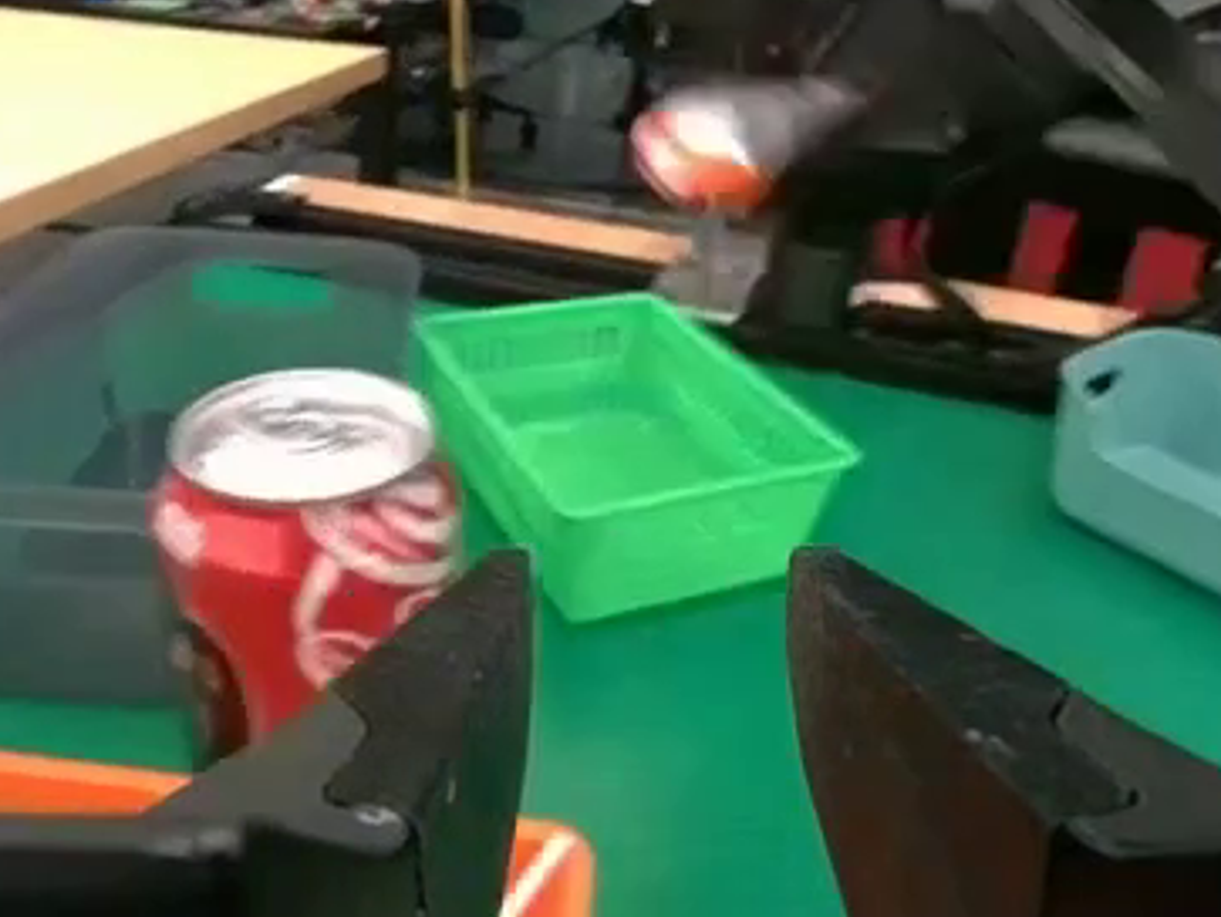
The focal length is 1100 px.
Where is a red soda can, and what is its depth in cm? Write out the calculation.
Position in the image: (308, 500)
Edge pixels: (171, 587), (461, 497)
Apparent span = sqrt((461 - 171)**2 + (587 - 497)**2) = 304 px
Real span ~ 6.1 cm
Distance from the camera = focal length * real span / apparent span = 1100 * 6.1 / 304 = 22.1 cm
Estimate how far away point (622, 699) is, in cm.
33.6
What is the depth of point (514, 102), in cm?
364.4
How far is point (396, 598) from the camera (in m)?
0.219
